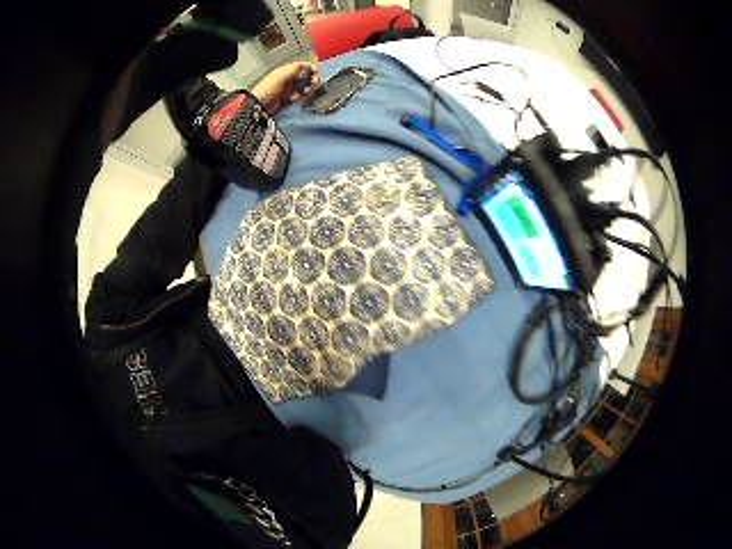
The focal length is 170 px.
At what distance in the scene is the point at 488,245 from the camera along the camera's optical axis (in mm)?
171

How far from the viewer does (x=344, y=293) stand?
0.570 feet

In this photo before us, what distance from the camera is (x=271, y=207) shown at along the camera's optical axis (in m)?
0.202

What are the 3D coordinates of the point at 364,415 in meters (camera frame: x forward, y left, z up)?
(0.173, 0.009, -0.192)

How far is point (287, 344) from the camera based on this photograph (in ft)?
0.586

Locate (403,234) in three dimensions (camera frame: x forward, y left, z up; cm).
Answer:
(17.3, -3.3, 3.1)

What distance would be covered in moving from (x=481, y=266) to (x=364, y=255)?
0.402ft

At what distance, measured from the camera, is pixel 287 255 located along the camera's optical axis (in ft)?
0.620

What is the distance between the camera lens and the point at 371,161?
19.1cm

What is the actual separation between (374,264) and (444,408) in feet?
0.646

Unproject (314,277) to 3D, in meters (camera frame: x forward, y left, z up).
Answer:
(0.180, 0.061, -0.015)

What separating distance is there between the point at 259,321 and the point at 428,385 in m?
0.219

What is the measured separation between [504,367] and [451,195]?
0.704ft

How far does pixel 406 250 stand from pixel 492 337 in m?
0.141

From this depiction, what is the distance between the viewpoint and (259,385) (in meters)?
0.183

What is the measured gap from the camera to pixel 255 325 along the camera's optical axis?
188 mm

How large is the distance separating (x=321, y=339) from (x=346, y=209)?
145 millimetres

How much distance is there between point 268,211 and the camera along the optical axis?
0.663 ft
